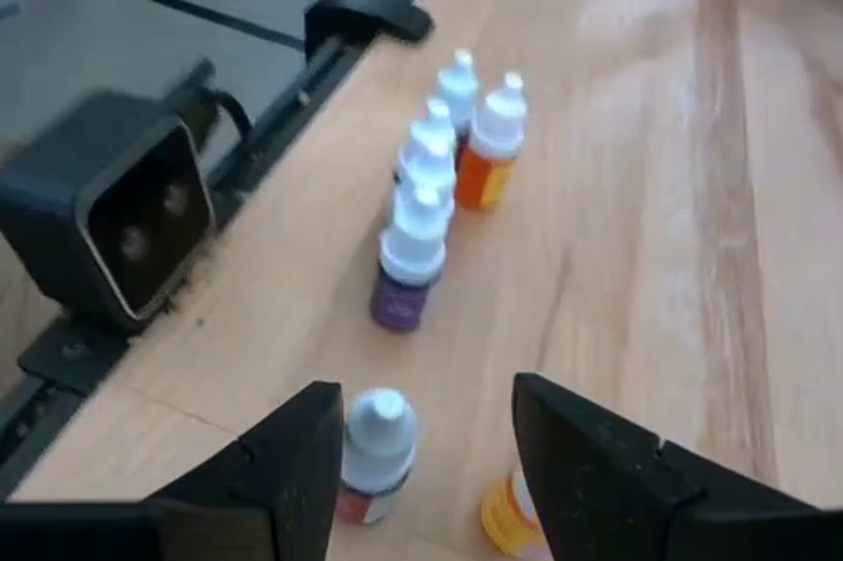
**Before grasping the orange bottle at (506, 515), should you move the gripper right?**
yes

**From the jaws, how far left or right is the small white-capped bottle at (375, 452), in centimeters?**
1.1 cm to the left, roughly.

